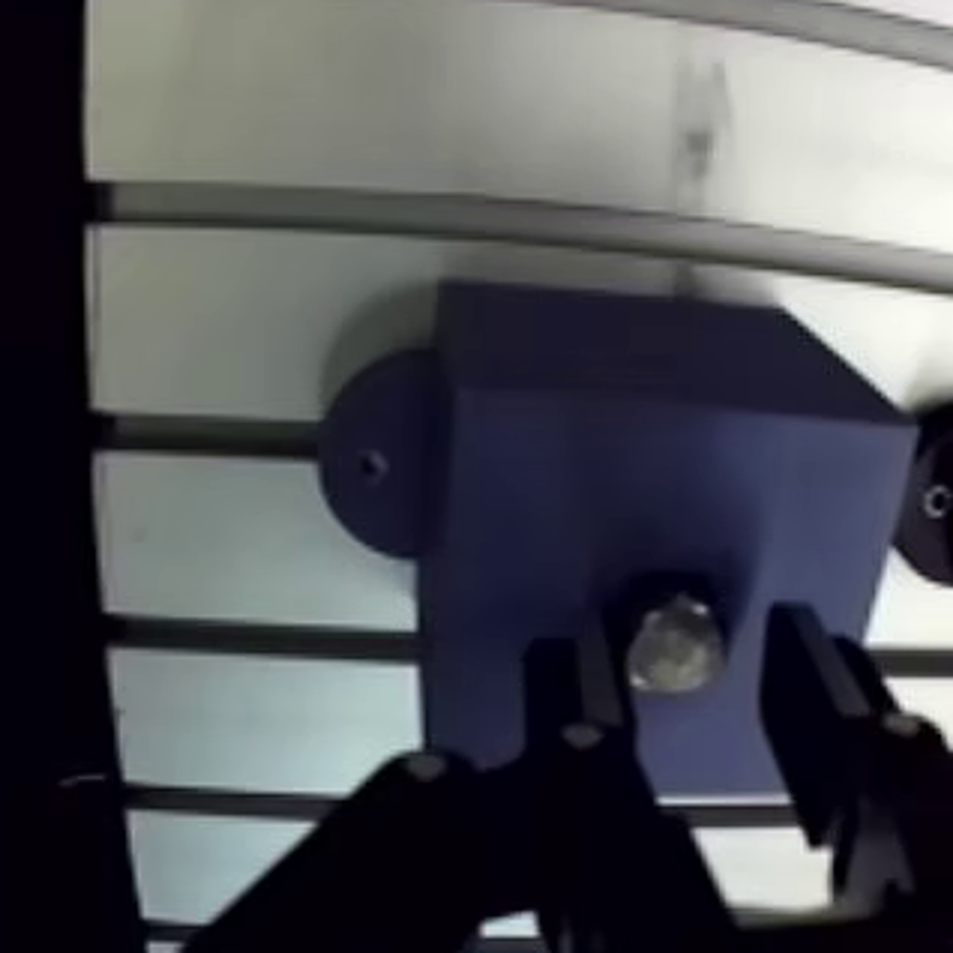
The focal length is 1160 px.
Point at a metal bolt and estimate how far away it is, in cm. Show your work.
Position in the image: (675, 657)
Endpoints: (627, 644), (723, 644)
Size in pixels = 723 - 627 = 96 px
True size ≈ 1.5 cm
Depth = focal length · true size / size in pixels = 1160 · 1.5 / 96 = 18.1 cm
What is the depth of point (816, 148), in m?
0.22
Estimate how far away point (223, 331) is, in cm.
23.1
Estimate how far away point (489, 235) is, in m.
0.23
